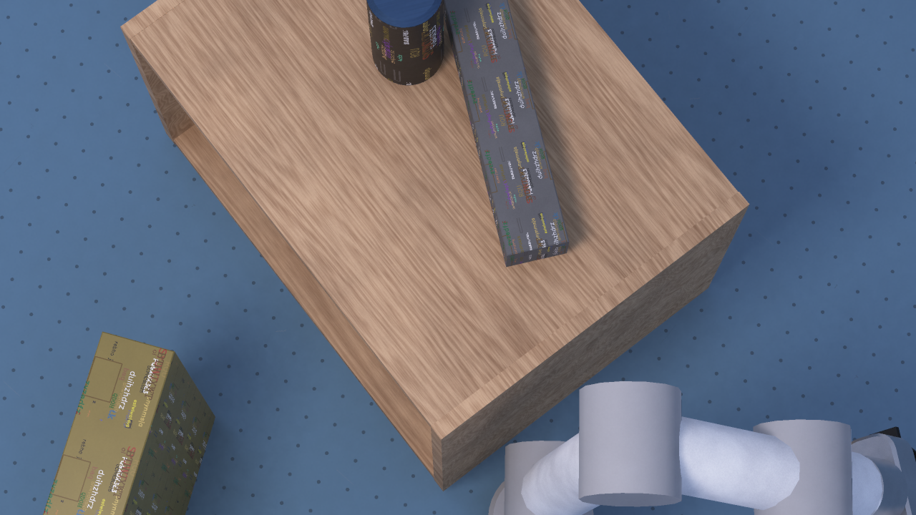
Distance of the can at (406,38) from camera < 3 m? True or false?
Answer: true
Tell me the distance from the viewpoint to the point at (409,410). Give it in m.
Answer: 1.84
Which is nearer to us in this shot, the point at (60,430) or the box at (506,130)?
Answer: box at (506,130)
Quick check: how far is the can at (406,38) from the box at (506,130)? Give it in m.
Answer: 0.11
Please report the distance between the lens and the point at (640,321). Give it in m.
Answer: 1.76
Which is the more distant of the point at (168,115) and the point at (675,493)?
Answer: point at (168,115)
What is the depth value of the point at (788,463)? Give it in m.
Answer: 1.45
